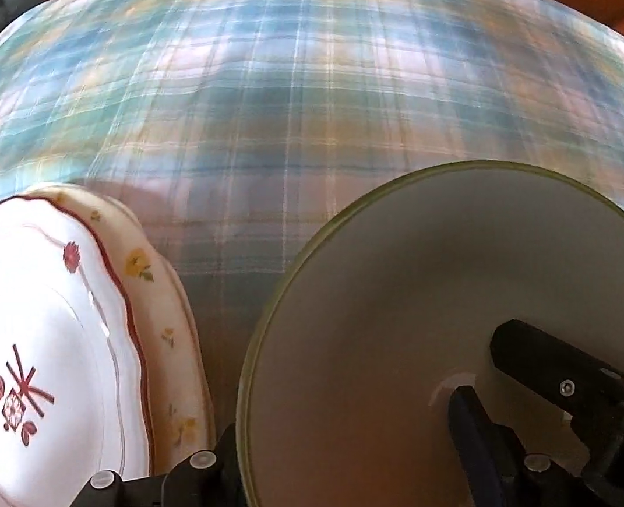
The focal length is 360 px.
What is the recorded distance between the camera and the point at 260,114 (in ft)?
0.681

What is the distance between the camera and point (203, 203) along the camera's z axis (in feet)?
0.602

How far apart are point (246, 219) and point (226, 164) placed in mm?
38

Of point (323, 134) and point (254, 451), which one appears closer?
point (254, 451)

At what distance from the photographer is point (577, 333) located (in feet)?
0.299

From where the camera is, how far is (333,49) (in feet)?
0.775

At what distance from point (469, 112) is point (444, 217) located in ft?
0.575

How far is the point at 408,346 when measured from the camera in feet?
0.324

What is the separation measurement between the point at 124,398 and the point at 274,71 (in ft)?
0.694

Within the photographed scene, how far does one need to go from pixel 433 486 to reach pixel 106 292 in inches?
5.01

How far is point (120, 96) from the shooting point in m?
0.213

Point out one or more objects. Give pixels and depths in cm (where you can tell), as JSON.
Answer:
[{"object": "plaid tablecloth", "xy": [337, 96], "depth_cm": 21.7}, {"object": "yellow-flowered plate", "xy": [162, 300], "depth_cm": 12.2}, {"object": "red-trimmed plate", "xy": [28, 370]}]

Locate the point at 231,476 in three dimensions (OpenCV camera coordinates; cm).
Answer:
(-2.1, 5.0, 7.0)

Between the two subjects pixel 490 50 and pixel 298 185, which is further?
pixel 490 50

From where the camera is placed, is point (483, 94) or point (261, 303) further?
point (483, 94)

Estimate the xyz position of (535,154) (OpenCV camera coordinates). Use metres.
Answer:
(0.155, -0.077, 0.214)

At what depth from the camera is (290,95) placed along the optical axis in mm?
215

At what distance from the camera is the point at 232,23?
0.246 m
